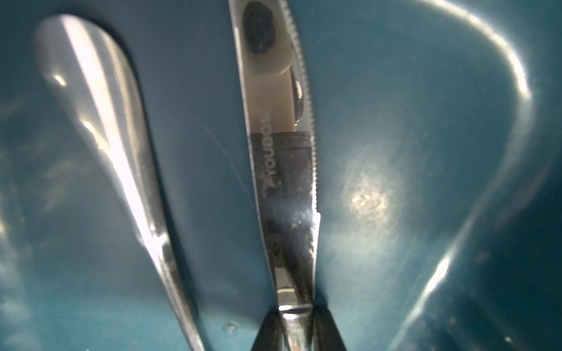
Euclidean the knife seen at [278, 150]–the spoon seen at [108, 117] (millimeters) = 38
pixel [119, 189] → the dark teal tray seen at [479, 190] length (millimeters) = 97
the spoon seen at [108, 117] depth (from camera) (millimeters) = 58
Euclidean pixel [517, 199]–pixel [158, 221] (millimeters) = 98
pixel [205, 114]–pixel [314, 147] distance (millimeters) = 26
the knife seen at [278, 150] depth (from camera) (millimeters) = 63
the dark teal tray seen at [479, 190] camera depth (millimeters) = 71
